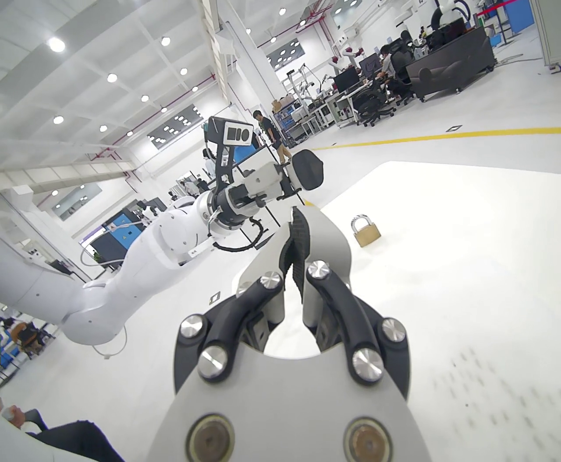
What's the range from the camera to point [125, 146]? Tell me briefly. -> Point [125, 146] sits about 5.87 m away.
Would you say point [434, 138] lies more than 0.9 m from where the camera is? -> yes
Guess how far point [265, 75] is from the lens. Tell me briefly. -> Roughly 5.17 m from the viewpoint.
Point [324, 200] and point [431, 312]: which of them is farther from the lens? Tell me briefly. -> Point [324, 200] sits farther back.
